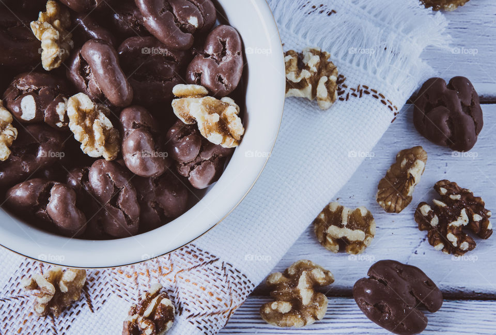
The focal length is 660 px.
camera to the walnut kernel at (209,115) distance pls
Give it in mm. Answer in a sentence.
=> I'd say 218 mm.
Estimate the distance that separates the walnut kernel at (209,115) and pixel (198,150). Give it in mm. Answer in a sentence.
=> That's roughly 13 mm.
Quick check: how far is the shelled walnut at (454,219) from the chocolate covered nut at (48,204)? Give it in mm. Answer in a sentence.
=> I'd say 165 mm.
